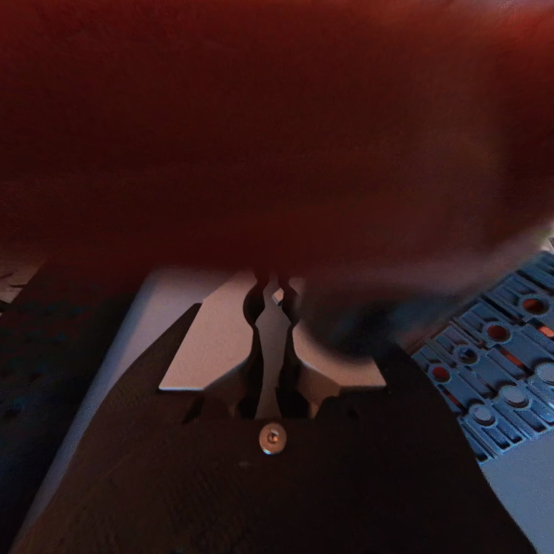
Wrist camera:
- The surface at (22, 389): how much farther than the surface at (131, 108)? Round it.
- 12 centimeters
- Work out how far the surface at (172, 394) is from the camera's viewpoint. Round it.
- 6 centimeters
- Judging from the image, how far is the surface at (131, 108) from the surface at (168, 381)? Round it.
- 6 centimeters
